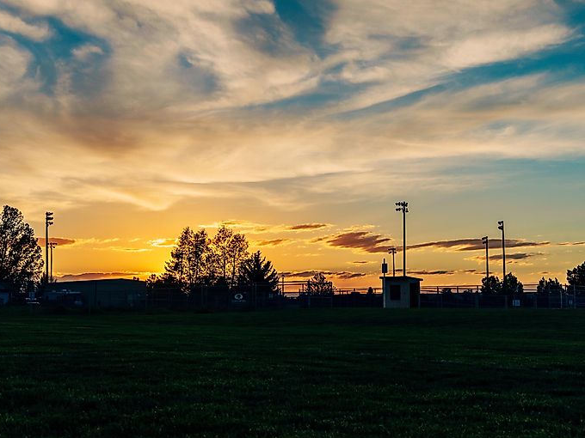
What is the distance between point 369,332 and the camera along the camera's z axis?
36397 mm

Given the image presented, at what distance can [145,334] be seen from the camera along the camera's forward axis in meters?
31.3

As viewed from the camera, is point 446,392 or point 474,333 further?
point 474,333

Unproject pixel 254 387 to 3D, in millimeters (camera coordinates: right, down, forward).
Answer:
(-748, 3299, 13717)

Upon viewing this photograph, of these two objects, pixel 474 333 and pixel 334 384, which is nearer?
pixel 334 384

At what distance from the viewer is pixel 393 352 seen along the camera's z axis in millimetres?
21657

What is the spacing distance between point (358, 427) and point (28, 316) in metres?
53.8

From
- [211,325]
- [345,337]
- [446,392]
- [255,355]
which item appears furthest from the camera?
[211,325]

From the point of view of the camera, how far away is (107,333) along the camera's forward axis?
31.2m

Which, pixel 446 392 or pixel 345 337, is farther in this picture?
pixel 345 337

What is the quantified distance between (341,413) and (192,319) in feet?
159

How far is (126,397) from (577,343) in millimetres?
21647

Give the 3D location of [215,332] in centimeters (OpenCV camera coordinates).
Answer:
(-380, 563, 3467)

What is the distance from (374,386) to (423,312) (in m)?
45.7

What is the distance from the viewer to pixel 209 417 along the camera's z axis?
10.9m

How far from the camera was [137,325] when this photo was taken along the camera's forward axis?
4375 cm

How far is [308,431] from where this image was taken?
1022 centimetres

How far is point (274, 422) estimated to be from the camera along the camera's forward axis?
1080 cm

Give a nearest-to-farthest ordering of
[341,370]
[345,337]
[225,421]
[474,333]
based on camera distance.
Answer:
[225,421] < [341,370] < [345,337] < [474,333]

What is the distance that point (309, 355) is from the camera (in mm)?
20402

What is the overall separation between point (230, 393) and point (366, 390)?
8.99 feet

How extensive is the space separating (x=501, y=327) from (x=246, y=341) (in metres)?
23.7

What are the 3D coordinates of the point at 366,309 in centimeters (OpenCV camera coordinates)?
(701, 866, 6725)
